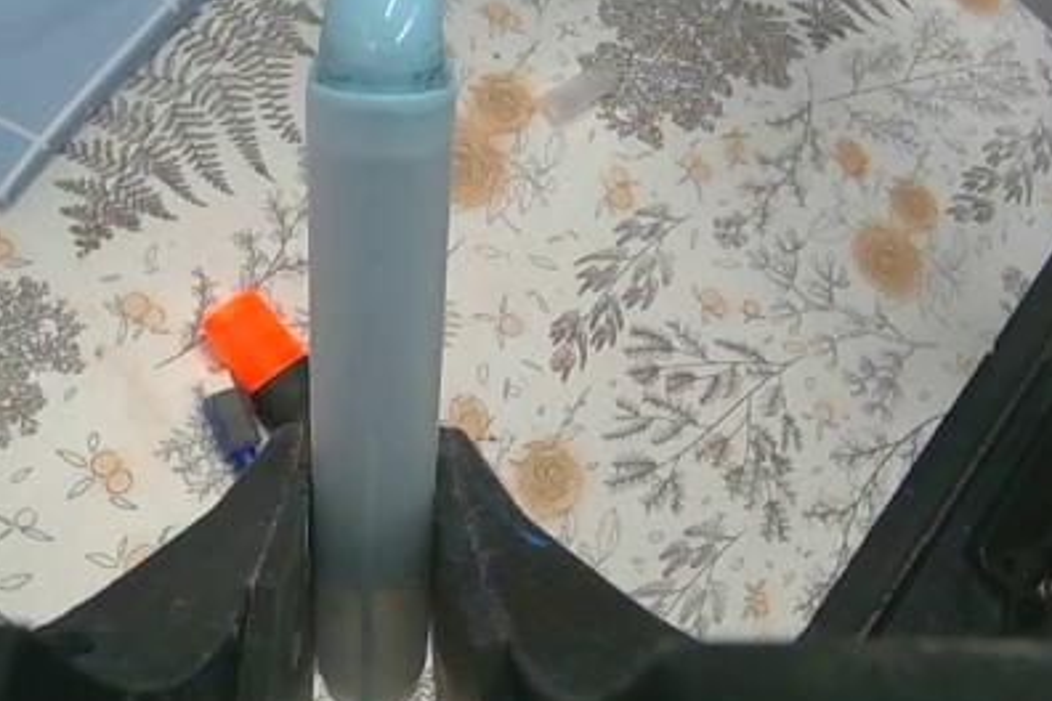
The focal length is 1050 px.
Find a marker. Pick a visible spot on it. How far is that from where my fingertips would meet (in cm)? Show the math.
Where the fingertips would meet: at (373, 449), depth ≈ 14.9 cm
Marker: at (383, 80), depth ≈ 9.4 cm
Forward = object depth − fingertip depth = 9.4 − 14.9 = -5.5 cm
Right of the fingertips ≈ 0.1 cm
Down from the fingertips ≈ -4.0 cm
Total distance = √(forward² + right² + down²) = √((-5.5)² + 0.1² + (-4.0)²) = 6.8 cm
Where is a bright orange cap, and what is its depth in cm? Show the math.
Pixel: (248, 333)
Edges: (226, 304), (277, 375)
Size in pixels = √((277 − 226)² + (375 − 304)²) = 87 px
Real size ≈ 3.2 cm
Depth = focal length × real size / size in pixels = 1050 × 3.2 / 87 = 38.6 cm
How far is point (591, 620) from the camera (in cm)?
8.0
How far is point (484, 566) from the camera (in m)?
0.092
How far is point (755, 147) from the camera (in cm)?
50.2
